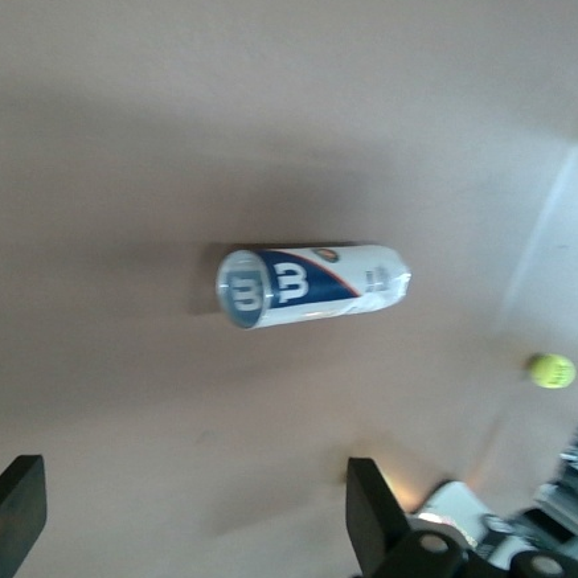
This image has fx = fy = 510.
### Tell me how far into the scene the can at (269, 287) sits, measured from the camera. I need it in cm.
46.2 cm

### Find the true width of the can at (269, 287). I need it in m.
0.071 m

